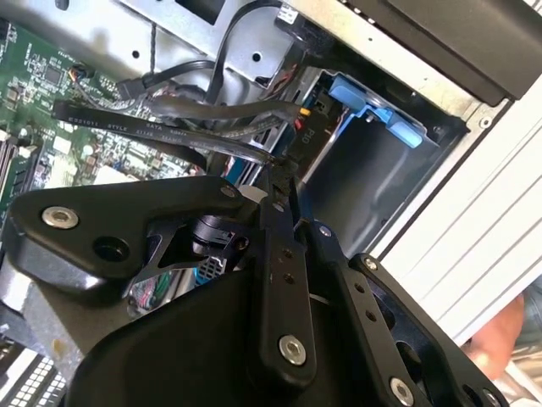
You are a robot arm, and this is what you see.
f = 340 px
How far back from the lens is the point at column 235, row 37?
About 190 mm from the camera.
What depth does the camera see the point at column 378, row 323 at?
It's roughly 80 mm from the lens.
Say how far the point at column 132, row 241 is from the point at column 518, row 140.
About 364 mm.
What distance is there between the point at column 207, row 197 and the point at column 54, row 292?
The distance is about 47 mm.
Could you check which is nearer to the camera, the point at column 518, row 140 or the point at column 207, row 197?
The point at column 207, row 197, I think.
